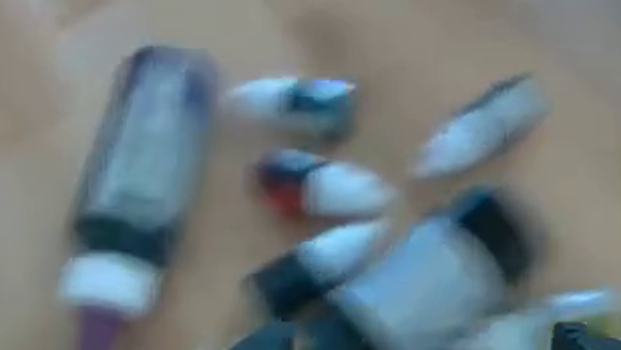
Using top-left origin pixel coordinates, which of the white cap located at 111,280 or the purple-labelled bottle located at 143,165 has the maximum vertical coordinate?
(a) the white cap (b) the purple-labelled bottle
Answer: a
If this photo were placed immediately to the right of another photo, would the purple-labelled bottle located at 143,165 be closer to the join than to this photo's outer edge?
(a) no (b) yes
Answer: b
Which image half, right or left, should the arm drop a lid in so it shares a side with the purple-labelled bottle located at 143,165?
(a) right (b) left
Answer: b
